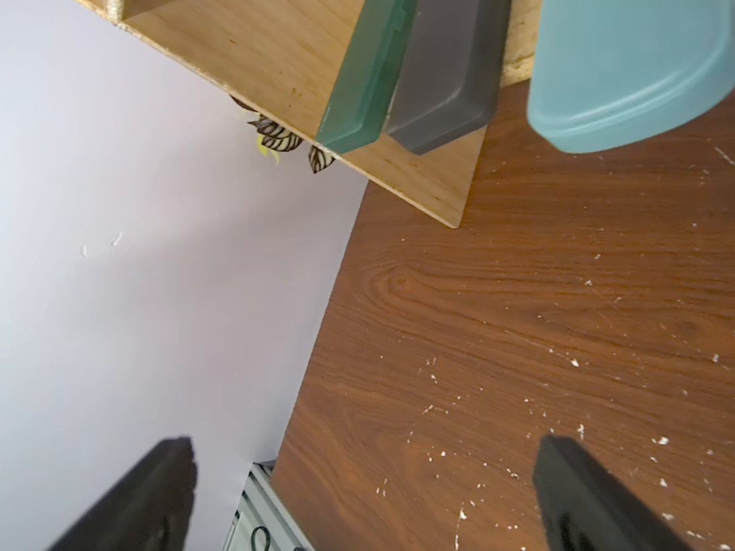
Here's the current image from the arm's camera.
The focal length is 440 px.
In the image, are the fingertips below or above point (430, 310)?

Below

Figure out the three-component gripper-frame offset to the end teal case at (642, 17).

Right by 0.105 m, then up by 0.076 m, then forward by 0.118 m

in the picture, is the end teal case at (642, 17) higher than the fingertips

Yes

